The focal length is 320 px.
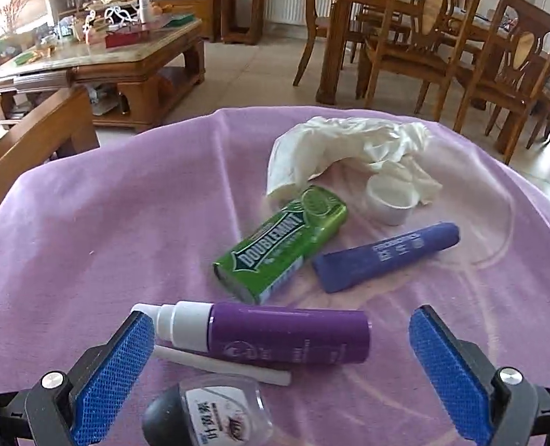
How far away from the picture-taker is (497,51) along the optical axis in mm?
1263

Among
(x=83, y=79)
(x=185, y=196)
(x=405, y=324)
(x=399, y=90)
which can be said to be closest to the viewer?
(x=405, y=324)

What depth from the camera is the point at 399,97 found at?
2113mm

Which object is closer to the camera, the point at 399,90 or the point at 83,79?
the point at 83,79

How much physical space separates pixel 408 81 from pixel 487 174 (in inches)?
102.62

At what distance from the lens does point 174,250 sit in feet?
0.603

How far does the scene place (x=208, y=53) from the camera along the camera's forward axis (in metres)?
2.506

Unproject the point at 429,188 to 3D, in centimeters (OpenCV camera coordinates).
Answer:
(12.1, -2.7, 23.0)

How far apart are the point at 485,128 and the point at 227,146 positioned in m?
2.447

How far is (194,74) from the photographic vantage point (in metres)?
1.964

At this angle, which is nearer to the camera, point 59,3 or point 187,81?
point 187,81

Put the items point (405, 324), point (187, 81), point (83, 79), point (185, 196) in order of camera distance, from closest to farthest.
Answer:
1. point (405, 324)
2. point (185, 196)
3. point (83, 79)
4. point (187, 81)

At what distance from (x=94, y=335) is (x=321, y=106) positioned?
6.473 feet

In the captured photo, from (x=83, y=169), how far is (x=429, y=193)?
27.6 cm

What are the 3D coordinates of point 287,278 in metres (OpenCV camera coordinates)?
(0.007, 0.030, 0.173)

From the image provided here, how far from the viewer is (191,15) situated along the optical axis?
1.689 metres

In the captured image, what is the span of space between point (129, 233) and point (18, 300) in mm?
88

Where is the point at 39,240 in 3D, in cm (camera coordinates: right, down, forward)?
(-16.3, 1.2, 17.7)

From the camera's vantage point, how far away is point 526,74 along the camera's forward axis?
119.6 cm

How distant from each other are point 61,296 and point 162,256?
0.069m

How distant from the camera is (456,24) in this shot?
4.109 ft

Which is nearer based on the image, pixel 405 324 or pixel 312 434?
pixel 312 434

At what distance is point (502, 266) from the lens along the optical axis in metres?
0.187
